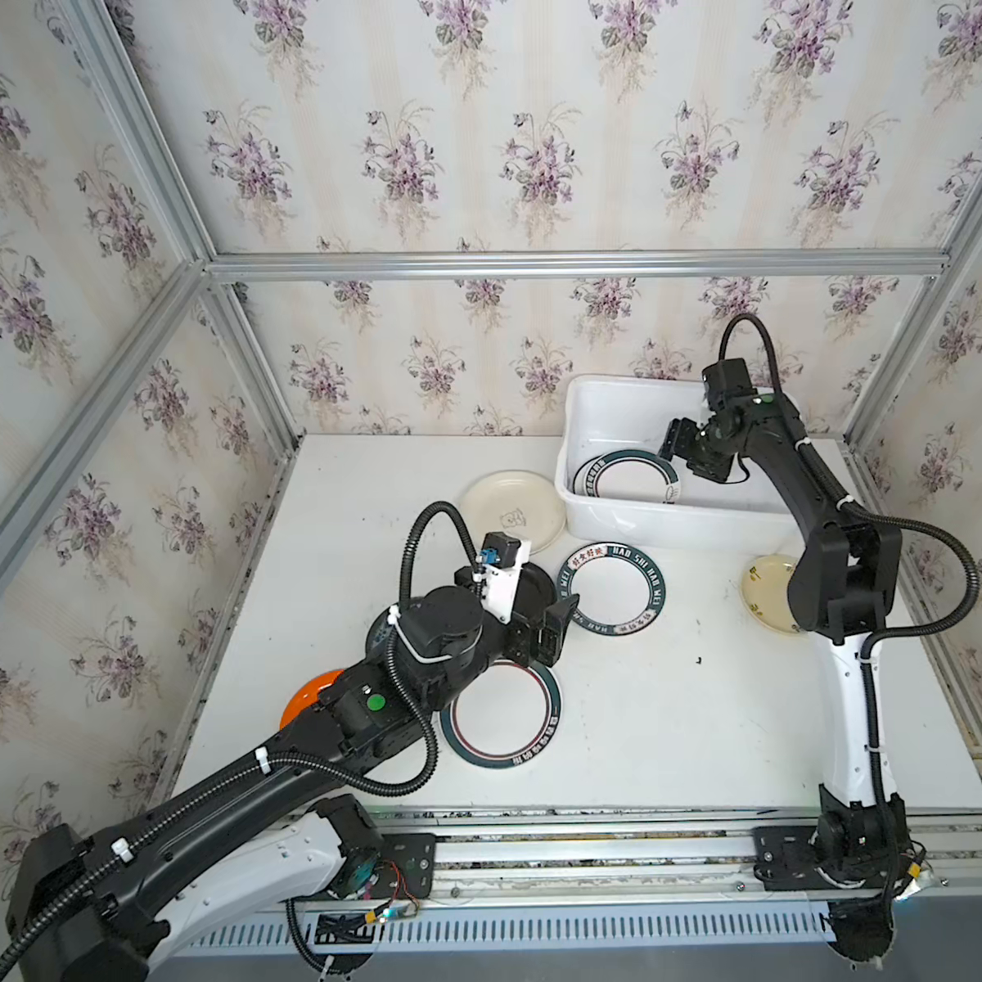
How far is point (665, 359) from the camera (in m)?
1.172
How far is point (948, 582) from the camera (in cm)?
102.7
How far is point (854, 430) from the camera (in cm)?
126.9
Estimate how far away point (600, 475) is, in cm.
115.9
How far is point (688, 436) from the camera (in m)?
0.937
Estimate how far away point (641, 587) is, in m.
1.004
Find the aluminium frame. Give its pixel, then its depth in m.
(939, 263), 0.988 m
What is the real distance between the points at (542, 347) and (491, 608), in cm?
66.6
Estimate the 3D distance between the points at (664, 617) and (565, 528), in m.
0.230
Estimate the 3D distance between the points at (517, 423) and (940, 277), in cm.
79.7
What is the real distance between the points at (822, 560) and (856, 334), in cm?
69.2
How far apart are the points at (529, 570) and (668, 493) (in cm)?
30.8
